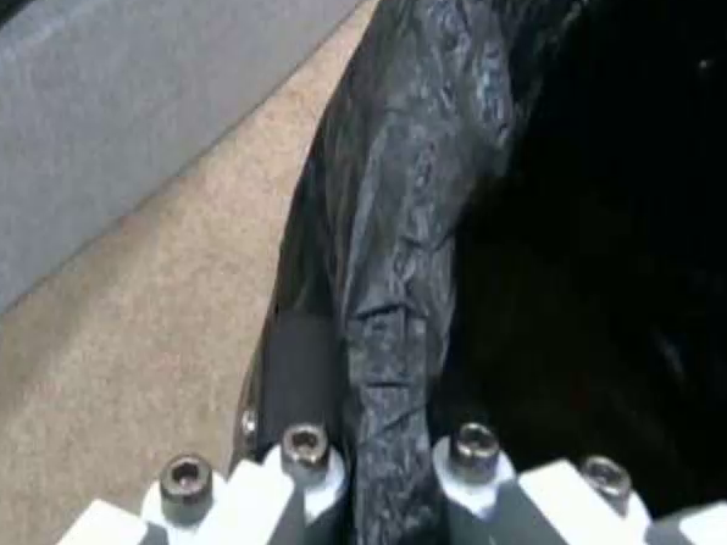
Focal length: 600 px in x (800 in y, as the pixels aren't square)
Input: If you stretched a string from pixel (x=21, y=337) straight to pixel (x=351, y=332), how long would it be? Use inches. Tell me briefly.
Output: Approximately 17.9 inches.
Input: Can you tell how far pixel (x=351, y=332) is from the camera? Use inches. Tell me briefly.
Output: Approximately 3.9 inches.
Input: What's the camera depth reading for pixel (x=327, y=252)? Use inches. Tell me briefly.
Output: Looks like 4.7 inches.
Input: What is the true 3D distance from pixel (x=195, y=246) to pixel (x=327, y=252)? Use inches. Tell me briefly.
Output: About 17.3 inches apart.
Input: Pixel (x=664, y=18) or pixel (x=21, y=337): which one is nearer the camera? Tell me briefly.
Output: Should be pixel (x=664, y=18).
Input: hey which is further back, pixel (x=195, y=246) or pixel (x=338, y=445)
Answer in a sentence.
Output: Pixel (x=195, y=246), it's more distant.
Input: Work out how far pixel (x=232, y=502) is from pixel (x=338, y=445). Use inches. Tell me briefly.
Output: Approximately 0.8 inches.
